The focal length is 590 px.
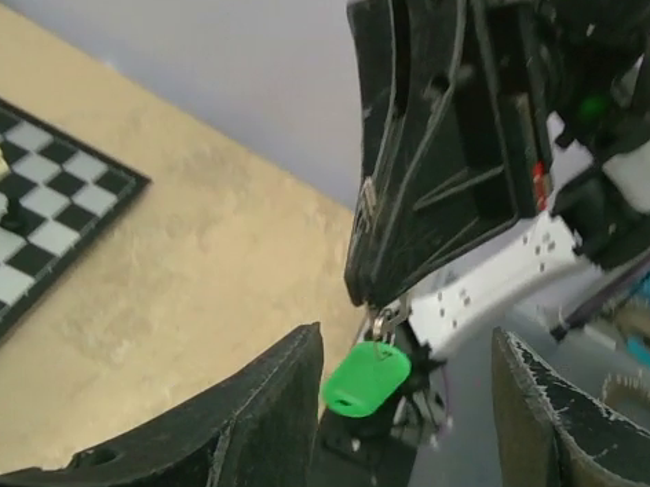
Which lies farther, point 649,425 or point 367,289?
point 649,425

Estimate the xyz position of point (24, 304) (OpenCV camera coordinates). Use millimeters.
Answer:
(-300, 62, 666)

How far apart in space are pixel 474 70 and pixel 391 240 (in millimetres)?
72

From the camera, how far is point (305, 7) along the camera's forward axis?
79.9 cm

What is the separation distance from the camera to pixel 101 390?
654 mm

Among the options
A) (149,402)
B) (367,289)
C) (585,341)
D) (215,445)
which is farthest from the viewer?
(585,341)

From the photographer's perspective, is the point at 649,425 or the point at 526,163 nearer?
the point at 526,163

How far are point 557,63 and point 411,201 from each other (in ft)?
0.430

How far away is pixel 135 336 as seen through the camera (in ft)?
2.296

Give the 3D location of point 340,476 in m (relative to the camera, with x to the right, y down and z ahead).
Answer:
(0.020, 0.260, 0.669)

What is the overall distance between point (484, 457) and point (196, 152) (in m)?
0.583

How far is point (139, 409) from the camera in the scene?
2.147 ft

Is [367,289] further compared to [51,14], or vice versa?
[51,14]

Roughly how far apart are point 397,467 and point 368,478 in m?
0.040

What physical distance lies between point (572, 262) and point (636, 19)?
330 mm

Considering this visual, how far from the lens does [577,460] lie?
0.213 feet

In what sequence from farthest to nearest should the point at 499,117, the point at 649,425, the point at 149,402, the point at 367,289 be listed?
the point at 649,425 > the point at 149,402 > the point at 499,117 > the point at 367,289

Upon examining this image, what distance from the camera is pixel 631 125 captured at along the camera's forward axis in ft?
1.061

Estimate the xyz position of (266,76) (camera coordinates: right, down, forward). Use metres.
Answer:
(-0.081, -0.243, 0.887)

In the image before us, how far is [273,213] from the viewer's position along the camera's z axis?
881 millimetres

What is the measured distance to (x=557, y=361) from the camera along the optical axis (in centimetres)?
89.1

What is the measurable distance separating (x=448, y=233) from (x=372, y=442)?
54.1cm

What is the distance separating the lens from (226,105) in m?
0.942
